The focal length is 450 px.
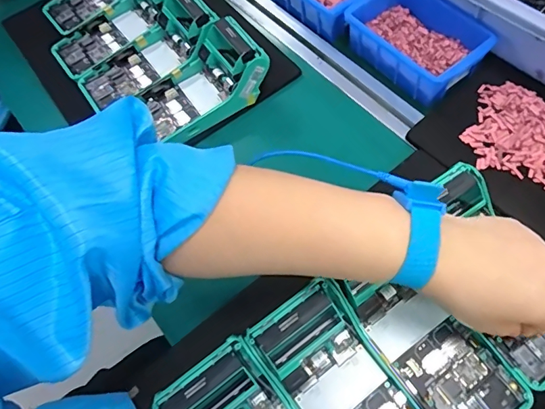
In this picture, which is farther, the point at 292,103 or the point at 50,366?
the point at 292,103

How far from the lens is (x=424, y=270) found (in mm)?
271

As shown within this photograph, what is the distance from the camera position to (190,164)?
0.894 ft

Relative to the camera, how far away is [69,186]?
0.745 feet

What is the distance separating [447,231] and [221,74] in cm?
30.7

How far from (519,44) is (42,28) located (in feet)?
1.991

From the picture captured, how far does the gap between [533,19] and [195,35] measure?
0.344 metres

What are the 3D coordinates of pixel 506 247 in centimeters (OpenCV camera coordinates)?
(15.0, 2.7, 28.0)

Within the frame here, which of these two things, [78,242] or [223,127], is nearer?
[78,242]

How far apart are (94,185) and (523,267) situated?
25.5 centimetres

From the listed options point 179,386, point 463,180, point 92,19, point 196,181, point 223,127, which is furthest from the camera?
point 92,19

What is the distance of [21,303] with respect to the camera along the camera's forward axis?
222mm

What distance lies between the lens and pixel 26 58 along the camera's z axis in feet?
2.188

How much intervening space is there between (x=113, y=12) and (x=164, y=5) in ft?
0.308

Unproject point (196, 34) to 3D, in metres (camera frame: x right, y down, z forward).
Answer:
(-0.082, -0.186, 0.492)

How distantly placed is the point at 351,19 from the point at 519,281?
0.343 m

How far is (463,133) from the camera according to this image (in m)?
0.446

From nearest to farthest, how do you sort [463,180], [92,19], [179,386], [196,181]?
[196,181] → [179,386] → [463,180] → [92,19]

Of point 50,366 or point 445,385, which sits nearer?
point 50,366

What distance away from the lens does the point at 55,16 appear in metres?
0.579

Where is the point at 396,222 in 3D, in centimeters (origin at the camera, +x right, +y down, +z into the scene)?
(7.7, 1.1, 27.4)

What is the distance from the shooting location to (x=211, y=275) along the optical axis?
29.2 cm

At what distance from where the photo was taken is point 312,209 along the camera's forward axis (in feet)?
0.890
